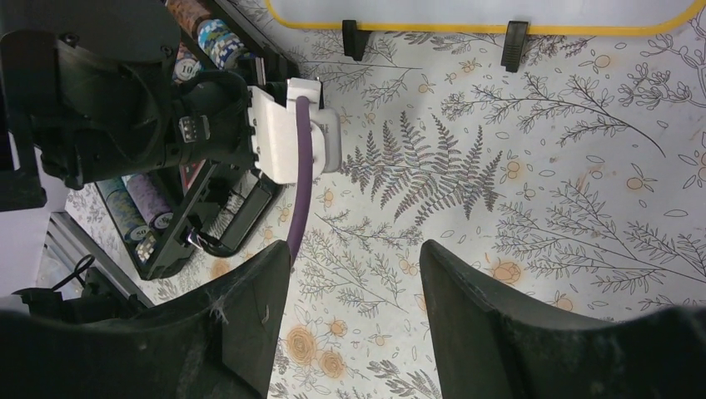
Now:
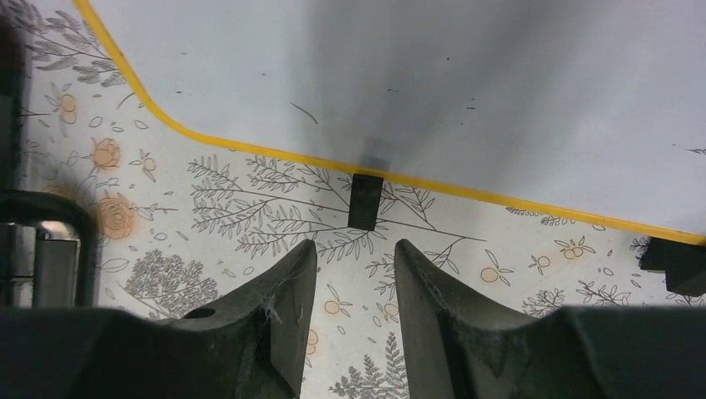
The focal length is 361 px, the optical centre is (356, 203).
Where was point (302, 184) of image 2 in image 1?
[335, 53]
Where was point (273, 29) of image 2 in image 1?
out of view
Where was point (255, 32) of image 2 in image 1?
out of view
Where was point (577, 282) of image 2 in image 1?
[471, 86]
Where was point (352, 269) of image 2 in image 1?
[354, 96]
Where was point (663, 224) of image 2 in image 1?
[489, 23]
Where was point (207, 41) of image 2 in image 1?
out of view
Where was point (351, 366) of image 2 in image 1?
[348, 154]
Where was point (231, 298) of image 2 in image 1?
on the gripper
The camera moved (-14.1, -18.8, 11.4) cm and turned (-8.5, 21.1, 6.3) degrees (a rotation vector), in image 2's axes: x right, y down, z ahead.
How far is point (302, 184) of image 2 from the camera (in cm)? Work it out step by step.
In image 1: (335, 53)
Lens distortion: small
Corrected for the turn = (335, 53) rotated by (8.5, -21.1, -6.3) degrees = (160, -24)
Disparity in y = -24 − 184 = -208 px
Pixels from centre = -24 − 203 = -227 px
Depth = (focal length × move down − pixels from centre × move ahead) ÷ disparity = (361 × (-18.8) − (-227) × 11.4) ÷ (-208) = (-6786.8 − (-2587.8)) ÷ (-208) = -4199 ÷ (-208) = 20.2 cm
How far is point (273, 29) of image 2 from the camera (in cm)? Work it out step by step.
In image 1: out of view, so can't triangulate
Depth by eye ≈ 11.3 cm
